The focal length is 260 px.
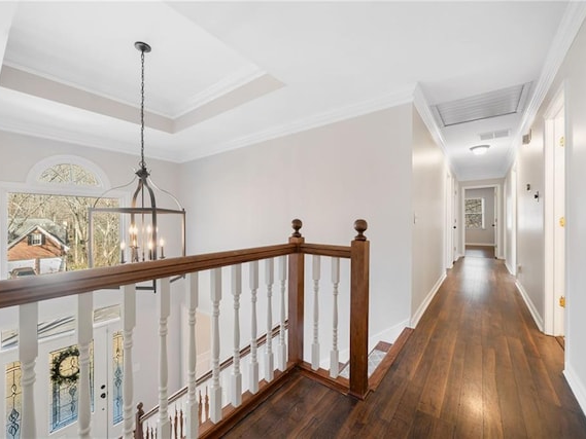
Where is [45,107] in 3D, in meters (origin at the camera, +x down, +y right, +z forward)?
(-1.26, -2.79, 2.79)

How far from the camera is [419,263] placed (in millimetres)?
2920

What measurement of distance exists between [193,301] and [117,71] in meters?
2.81

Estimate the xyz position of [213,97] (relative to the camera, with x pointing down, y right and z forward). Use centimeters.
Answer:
(-151, -98, 313)

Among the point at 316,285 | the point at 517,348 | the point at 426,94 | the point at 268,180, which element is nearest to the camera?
the point at 316,285

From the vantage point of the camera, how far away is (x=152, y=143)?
419 cm

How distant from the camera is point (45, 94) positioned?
2610 millimetres

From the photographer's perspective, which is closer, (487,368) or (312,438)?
(312,438)

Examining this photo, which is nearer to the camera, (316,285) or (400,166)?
(316,285)

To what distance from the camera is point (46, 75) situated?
2.59 meters

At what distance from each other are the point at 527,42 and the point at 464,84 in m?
0.60

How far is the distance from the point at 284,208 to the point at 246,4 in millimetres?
2323

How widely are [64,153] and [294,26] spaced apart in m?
3.80

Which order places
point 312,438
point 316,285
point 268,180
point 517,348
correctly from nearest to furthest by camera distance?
1. point 312,438
2. point 316,285
3. point 517,348
4. point 268,180

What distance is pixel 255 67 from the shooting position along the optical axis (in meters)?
2.63

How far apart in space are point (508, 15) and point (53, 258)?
5.45 metres

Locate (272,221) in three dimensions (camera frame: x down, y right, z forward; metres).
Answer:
(0.03, -0.31, 3.73)

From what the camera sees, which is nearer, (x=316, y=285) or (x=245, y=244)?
(x=316, y=285)

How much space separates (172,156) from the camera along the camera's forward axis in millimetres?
4932

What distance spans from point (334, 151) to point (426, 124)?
1.20 m

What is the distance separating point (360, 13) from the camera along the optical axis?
5.48ft

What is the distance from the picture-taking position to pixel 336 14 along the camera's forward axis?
5.49 feet

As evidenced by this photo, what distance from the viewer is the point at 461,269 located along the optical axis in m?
5.55
